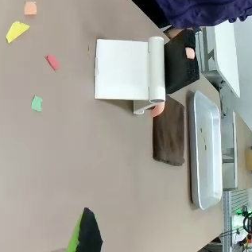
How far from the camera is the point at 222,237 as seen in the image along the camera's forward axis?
223.3 cm

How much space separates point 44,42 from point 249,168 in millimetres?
2683

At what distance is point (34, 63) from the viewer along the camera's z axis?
338 mm

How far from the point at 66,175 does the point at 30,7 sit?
0.222 m

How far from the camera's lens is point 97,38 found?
453 millimetres

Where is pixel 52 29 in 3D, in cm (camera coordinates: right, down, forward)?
(-10.1, -13.1, 36.6)

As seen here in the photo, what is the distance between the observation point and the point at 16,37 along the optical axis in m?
0.313

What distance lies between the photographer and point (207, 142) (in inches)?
37.25

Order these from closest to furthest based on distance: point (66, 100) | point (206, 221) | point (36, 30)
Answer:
1. point (36, 30)
2. point (66, 100)
3. point (206, 221)

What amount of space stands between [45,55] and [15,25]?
0.194ft

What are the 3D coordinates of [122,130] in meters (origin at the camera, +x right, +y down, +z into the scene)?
(-0.007, 0.008, 0.498)

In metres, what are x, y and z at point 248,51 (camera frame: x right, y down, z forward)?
(1.381, -0.877, 3.001)

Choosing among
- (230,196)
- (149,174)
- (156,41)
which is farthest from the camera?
(230,196)

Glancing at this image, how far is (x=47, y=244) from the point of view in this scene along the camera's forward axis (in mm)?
324

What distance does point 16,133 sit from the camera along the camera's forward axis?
0.308m

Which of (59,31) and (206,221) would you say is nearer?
(59,31)

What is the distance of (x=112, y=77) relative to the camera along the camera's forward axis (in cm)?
45.1

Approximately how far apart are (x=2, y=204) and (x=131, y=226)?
0.273 m

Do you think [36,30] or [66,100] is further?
[66,100]

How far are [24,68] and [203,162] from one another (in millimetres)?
701

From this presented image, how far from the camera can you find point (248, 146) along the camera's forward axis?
2.676 metres

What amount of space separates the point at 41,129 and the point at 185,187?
0.499 metres

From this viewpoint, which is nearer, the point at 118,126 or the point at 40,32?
the point at 40,32
